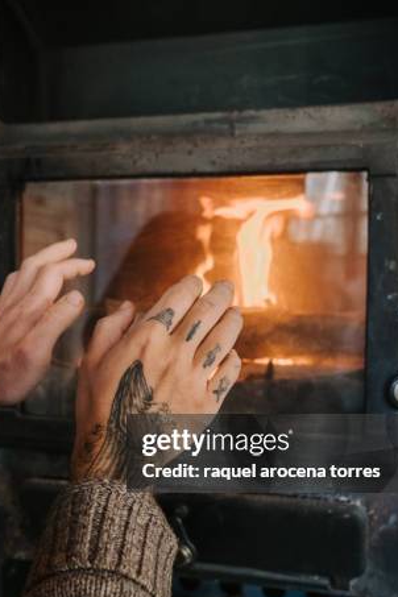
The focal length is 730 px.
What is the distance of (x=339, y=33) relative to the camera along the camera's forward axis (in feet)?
3.51

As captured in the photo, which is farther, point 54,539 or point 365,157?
point 365,157

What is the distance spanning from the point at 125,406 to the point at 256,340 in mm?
298

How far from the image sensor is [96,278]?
97 centimetres

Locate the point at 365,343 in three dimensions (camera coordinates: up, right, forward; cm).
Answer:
(-5, 19, 84)

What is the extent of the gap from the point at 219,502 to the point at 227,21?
0.70 m

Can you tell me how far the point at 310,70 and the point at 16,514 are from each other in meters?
0.75

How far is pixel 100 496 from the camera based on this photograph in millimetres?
560

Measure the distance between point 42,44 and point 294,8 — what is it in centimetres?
39

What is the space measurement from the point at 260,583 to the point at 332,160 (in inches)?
20.0

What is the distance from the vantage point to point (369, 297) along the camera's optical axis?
0.83m

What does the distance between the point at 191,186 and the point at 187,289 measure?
0.85 feet

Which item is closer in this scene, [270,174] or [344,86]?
[270,174]

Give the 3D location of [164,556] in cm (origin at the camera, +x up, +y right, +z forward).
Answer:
(-20, -3, 56)

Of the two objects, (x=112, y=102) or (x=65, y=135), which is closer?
(x=65, y=135)

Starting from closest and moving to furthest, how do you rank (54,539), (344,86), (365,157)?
(54,539) < (365,157) < (344,86)

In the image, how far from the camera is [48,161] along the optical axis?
92 centimetres

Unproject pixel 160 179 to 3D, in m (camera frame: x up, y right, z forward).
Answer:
(0.15, -0.05, 0.93)

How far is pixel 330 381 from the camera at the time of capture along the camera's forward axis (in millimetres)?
890

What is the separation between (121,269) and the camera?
0.96 meters

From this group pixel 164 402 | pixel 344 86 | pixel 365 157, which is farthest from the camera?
pixel 344 86

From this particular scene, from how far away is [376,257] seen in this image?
826 millimetres

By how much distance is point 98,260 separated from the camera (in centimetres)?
97
